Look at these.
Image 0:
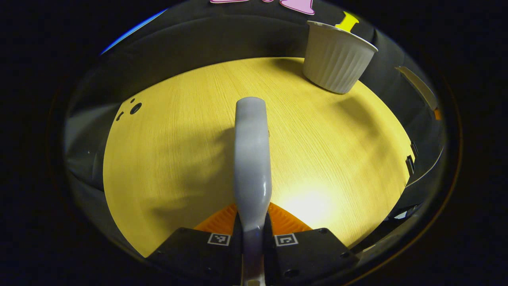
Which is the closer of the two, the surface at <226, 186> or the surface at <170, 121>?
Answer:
surface at <226, 186>
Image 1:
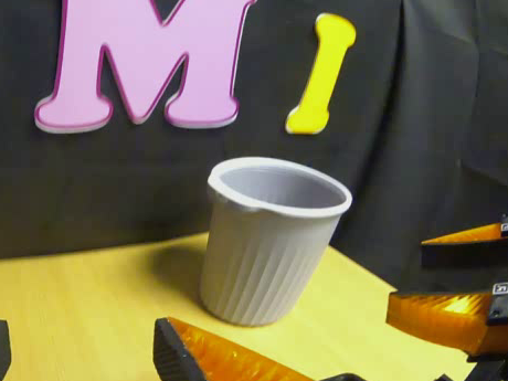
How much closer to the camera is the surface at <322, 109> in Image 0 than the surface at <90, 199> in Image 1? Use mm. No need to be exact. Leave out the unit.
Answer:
242
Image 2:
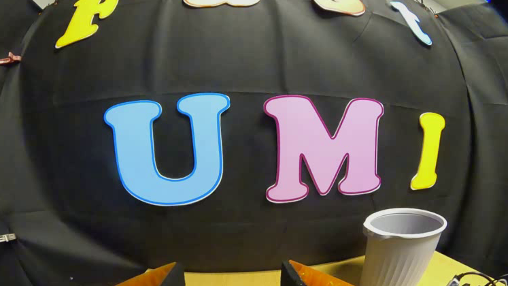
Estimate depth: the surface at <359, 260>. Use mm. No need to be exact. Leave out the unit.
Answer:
600
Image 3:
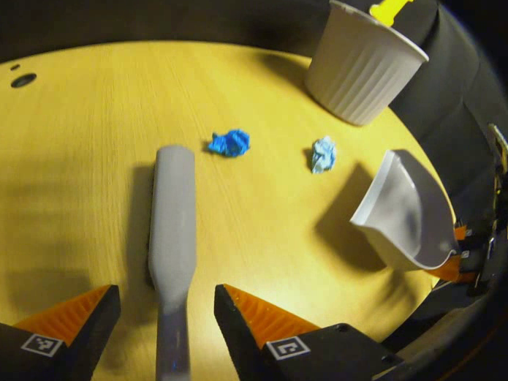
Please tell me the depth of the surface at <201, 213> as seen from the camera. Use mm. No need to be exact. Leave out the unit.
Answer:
231
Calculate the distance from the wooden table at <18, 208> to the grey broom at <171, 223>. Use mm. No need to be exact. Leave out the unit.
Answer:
175
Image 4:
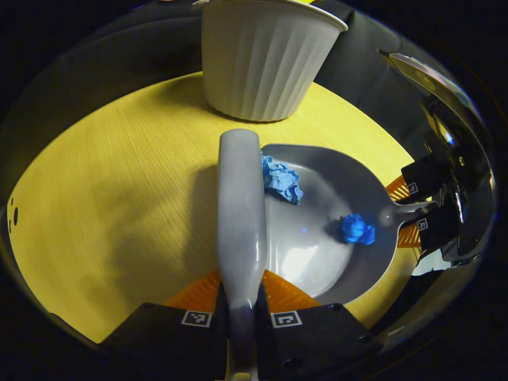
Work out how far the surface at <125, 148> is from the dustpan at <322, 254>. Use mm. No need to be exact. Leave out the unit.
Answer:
316
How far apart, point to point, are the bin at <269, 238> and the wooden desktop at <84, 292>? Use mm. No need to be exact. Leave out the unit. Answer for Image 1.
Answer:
306
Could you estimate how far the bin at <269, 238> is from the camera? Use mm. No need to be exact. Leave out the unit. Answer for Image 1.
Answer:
450
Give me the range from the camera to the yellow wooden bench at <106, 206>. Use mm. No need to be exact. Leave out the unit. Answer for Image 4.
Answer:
152
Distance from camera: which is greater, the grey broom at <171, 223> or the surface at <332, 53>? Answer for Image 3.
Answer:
surface at <332, 53>
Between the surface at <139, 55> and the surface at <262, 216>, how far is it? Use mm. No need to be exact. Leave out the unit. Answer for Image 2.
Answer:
554
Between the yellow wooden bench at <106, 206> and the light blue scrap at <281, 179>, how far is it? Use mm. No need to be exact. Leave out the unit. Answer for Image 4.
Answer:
220
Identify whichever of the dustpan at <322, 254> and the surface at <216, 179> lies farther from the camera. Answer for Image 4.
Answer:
surface at <216, 179>
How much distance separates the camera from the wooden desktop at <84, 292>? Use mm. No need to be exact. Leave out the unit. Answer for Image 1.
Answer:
495
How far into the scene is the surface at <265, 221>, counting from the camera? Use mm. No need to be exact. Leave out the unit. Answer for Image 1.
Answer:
438
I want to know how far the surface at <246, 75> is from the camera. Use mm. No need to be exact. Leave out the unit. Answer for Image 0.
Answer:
284
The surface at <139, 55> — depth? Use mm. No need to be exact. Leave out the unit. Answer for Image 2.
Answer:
440
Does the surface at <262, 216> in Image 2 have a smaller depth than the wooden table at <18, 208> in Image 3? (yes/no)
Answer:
no
